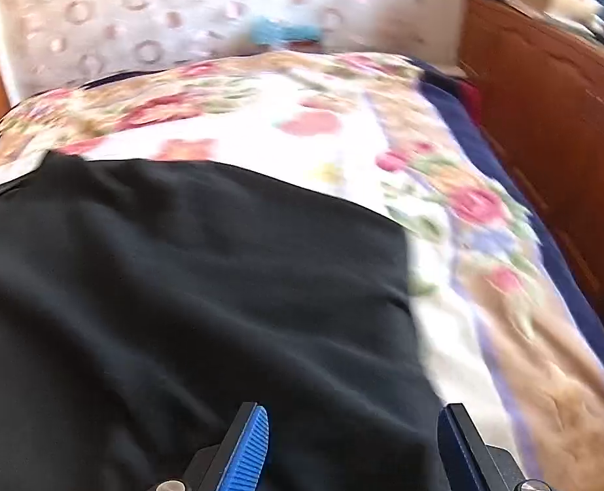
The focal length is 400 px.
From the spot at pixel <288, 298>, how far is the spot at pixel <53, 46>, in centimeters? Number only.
228.4

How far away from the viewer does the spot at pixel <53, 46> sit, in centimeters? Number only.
166.4

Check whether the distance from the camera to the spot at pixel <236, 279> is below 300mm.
yes

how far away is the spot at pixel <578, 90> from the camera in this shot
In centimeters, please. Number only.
100.6

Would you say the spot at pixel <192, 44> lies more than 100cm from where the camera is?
yes

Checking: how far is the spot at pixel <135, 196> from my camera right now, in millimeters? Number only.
215

